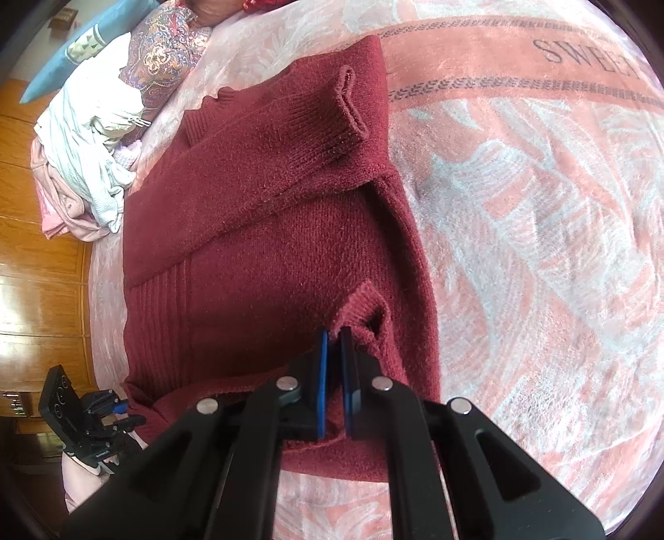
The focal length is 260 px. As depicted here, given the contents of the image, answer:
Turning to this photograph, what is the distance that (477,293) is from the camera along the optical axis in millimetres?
140

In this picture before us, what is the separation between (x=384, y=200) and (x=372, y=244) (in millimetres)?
29

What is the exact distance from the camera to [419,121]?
16.1cm

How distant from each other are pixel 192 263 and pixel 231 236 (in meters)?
0.069

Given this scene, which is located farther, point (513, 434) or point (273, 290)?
point (273, 290)

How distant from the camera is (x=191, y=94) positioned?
363 millimetres

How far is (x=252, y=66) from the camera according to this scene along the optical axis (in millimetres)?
282

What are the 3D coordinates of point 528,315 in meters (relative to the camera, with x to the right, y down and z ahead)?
(0.121, 0.026, 0.123)

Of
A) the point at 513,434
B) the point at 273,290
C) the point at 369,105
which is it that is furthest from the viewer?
the point at 273,290

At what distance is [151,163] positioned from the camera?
1.260ft

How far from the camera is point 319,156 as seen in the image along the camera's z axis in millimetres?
168

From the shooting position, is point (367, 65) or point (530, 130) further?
point (367, 65)

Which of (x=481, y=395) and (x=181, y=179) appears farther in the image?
(x=181, y=179)

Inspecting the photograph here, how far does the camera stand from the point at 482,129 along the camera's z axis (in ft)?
0.461

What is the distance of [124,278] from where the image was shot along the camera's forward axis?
330 mm

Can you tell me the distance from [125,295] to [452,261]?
0.481 metres

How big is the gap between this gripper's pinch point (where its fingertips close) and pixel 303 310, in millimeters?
59

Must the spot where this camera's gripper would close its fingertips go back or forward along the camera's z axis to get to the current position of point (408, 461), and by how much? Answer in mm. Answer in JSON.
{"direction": "back", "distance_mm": 82}

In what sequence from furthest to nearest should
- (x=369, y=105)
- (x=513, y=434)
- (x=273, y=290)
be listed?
(x=273, y=290) → (x=369, y=105) → (x=513, y=434)

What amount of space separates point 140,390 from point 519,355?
0.512 metres

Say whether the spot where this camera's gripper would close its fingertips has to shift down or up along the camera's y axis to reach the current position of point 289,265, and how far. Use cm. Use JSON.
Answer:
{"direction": "up", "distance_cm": 4.2}

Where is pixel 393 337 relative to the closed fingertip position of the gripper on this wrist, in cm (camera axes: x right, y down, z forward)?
(3.4, 0.2, 1.6)

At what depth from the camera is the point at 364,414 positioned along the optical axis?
2.84 inches

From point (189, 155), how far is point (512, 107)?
346 mm

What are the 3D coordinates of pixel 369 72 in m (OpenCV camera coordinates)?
(0.029, -0.164, 0.159)

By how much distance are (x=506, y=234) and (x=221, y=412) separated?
0.173 meters

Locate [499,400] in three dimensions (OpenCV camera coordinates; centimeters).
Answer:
(10.7, 8.2, 12.4)
